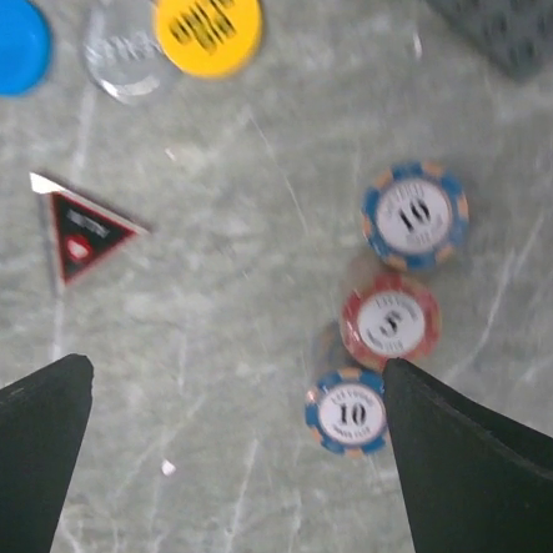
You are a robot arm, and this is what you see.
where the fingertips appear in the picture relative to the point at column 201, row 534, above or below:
above
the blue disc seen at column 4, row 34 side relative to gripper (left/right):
left
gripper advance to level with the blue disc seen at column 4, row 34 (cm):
20
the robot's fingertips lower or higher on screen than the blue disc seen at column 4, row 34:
lower
